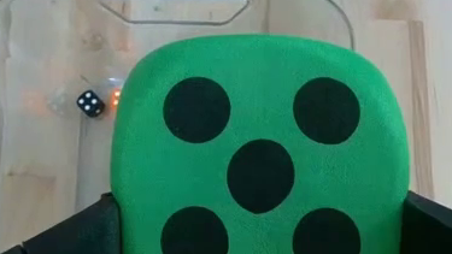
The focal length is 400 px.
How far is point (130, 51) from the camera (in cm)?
28.3
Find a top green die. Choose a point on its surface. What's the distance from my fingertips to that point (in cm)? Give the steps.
Where the fingertips would meet: at (266, 218), depth ~ 10.9 cm
Top green die: at (260, 179), depth ~ 9.8 cm
Ahead = object depth - fingertip depth = 9.8 - 10.9 = -1.1 cm
Right of the fingertips ~ -0.3 cm
Down from the fingertips ~ -1.1 cm
Straight-line distance = sqrt(ahead**2 + right**2 + down**2) = sqrt((-1.1)**2 + (-0.3)**2 + (-1.1)**2) = 1.6 cm
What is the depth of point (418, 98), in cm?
28.4
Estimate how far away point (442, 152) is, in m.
0.279
